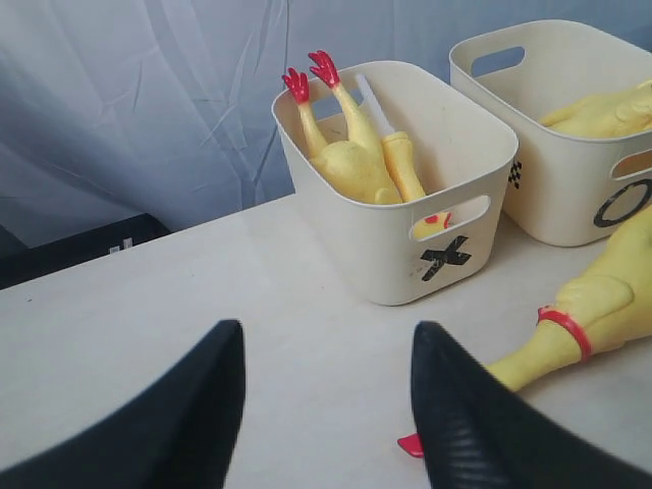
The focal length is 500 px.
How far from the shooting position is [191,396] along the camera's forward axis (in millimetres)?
82

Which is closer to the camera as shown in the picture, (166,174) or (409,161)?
(409,161)

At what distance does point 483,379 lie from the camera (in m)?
0.090

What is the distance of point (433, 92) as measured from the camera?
1.856ft

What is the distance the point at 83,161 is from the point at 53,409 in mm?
404

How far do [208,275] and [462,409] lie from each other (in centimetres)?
52.1

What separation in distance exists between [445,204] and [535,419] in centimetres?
35.0

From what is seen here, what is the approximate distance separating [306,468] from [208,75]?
0.508 metres

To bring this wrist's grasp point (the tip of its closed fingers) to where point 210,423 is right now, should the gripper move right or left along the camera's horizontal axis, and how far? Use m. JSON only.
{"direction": "left", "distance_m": 0.022}

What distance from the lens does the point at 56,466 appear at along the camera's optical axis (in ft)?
0.205

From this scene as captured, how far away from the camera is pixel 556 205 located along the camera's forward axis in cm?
50.5

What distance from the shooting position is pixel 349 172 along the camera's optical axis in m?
0.503

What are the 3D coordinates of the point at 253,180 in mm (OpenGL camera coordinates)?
(-121, 69, -838)

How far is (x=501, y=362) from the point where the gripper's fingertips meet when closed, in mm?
333

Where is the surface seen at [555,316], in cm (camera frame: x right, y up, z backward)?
(18.7, -7.7, -41.1)

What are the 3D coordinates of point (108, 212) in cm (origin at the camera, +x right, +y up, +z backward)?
(-37.2, 1.6, -86.5)

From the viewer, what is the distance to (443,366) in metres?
0.093

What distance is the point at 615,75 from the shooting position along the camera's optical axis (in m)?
0.590

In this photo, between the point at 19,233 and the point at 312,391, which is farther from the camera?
the point at 19,233

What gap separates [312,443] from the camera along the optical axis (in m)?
0.419

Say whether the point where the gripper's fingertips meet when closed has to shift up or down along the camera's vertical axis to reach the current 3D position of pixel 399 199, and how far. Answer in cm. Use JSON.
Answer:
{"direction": "up", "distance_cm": 5.6}

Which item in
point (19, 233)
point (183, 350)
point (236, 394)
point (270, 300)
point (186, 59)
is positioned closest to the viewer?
point (236, 394)

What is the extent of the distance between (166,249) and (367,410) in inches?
12.78

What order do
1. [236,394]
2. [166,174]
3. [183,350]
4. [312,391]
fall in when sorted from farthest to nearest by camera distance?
[166,174] → [183,350] → [312,391] → [236,394]

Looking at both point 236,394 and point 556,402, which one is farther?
point 556,402

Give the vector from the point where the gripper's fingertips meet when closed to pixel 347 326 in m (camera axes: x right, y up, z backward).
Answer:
(0.021, -0.073, -0.383)

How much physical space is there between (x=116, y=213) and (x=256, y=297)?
454 mm
